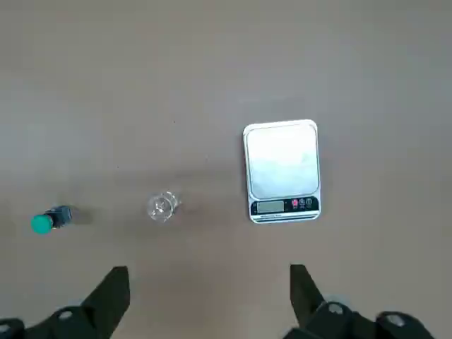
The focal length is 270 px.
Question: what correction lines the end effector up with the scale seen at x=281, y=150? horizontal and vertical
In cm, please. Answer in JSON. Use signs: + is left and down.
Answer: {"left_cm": -11.3, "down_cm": -5.1}

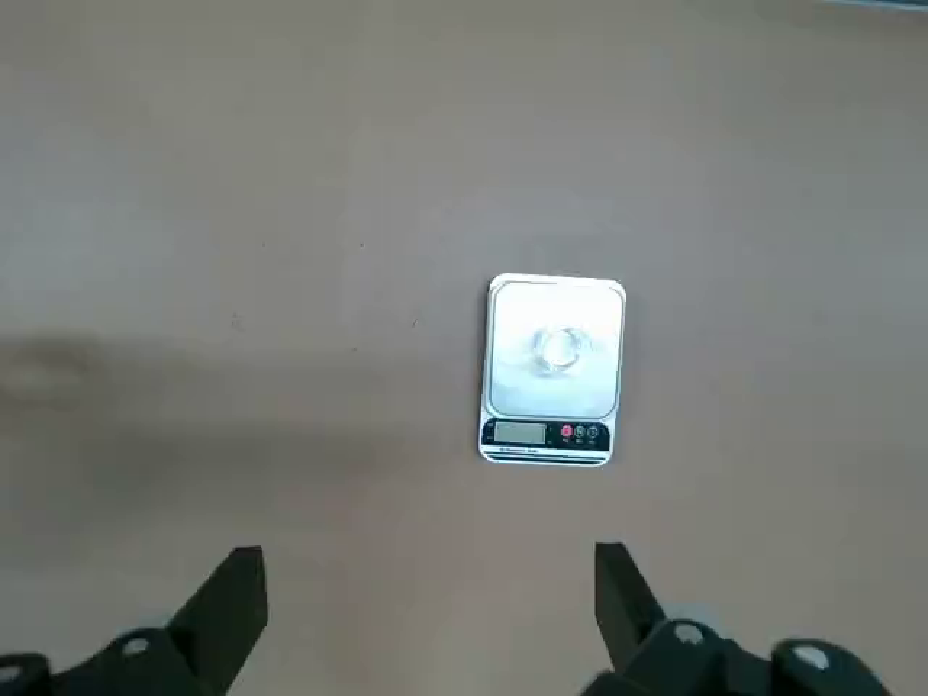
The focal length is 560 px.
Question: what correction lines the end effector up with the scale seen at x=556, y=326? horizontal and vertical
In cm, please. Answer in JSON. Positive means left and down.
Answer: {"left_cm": -10.0, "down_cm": -2.9}

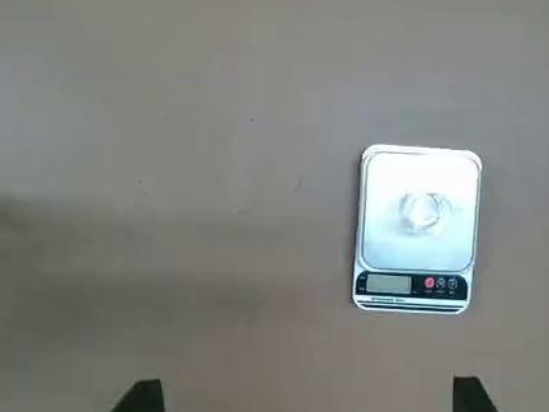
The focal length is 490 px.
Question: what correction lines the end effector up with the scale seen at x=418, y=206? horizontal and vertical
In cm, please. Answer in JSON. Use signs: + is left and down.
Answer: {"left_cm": -10.1, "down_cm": -0.7}

